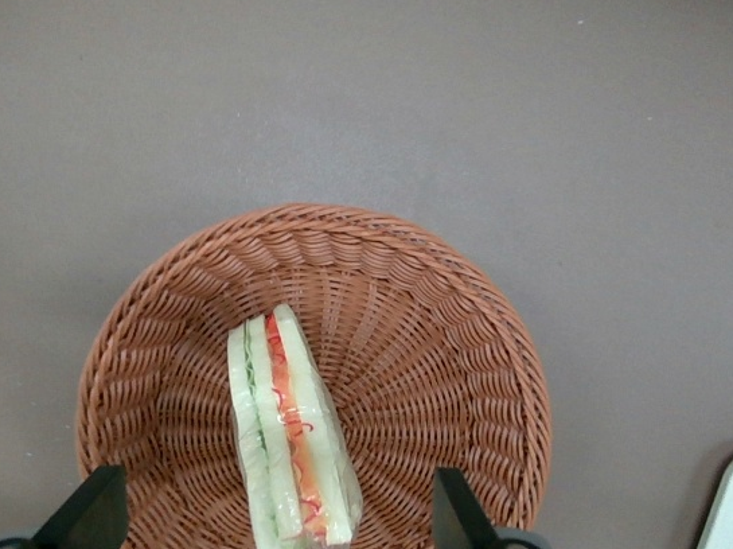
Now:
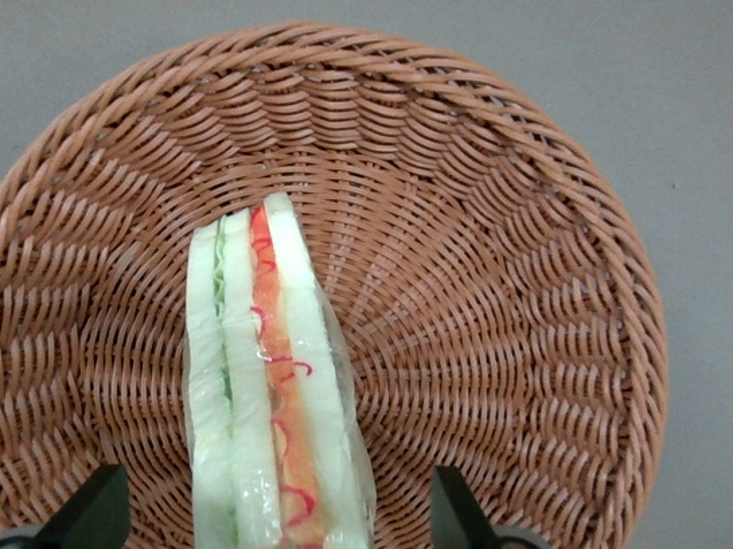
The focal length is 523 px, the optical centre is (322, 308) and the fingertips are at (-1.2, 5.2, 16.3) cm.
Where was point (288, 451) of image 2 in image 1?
[302, 479]
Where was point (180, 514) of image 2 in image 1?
[235, 523]
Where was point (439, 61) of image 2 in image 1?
[380, 220]
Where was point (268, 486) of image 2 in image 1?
[292, 501]
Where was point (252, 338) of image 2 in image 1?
[275, 410]
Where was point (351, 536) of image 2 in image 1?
[342, 525]
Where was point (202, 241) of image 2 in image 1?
[235, 341]
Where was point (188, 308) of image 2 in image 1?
[232, 390]
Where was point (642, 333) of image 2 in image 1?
[528, 381]
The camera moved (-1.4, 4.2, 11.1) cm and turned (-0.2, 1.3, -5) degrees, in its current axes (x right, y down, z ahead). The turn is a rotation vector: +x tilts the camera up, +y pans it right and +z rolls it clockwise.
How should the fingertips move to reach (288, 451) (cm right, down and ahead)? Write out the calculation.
In image 1: (302, 479)
Lens distortion: small
Corrected for the turn = (302, 479) rotated by (0.2, -1.3, 5) degrees = (275, 474)
Parallax in y = 474 - 451 = 23 px
Pixels from centre = 474 - 308 = 166 px
Depth = (focal length * move down - pixels from centre * move ahead) / parallax = (523 * 4.2 - 166 * 11.1) / 23 = (2196.6 - 1842.6) / 23 = 354 / 23 = 15.4 cm
Right of the camera = (x - centre x) * depth / focal length = (288 - 322) * 15.4 / 523 = -1.0 cm
Down from the camera = (y - centre y) * depth / focal length = (451 - 308) * 15.4 / 523 = 4.2 cm
From the fingertips = (right, down, depth) - fingertips = (-1.0, 4.2, 15.4) - (-1.2, 5.2, 16.3) = (0.2, -1.0, -0.9) cm
Between the fingers? maybe
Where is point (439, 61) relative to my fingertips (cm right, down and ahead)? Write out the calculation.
In image 1: (380, 220)
Lens distortion: small
Corrected for the turn = (380, 220) rotated by (0.2, -1.3, 5) degrees = (376, 223)
Parallax in y = 223 - 61 = 162 px
Pixels from centre = 223 - 308 = -85 px
Depth = (focal length * move down - pixels from centre * move ahead) / parallax = (523 * 4.2 - (-85) * 11.1) / 162 = (2196.6 - (-943.5)) / 162 = 3140.1 / 162 = 19.4 cm
Right of the camera = (x - centre x) * depth / focal length = (439 - 322) * 19.4 / 523 = 4.3 cm
Down from the camera = (y - centre y) * depth / focal length = (61 - 308) * 19.4 / 523 = -9.2 cm
From the fingertips = (right, down, depth) - fingertips = (4.3, -9.2, 19.4) - (-1.2, 5.2, 16.3) = (5.5, -14.4, 3.1) cm
Between the fingers? no
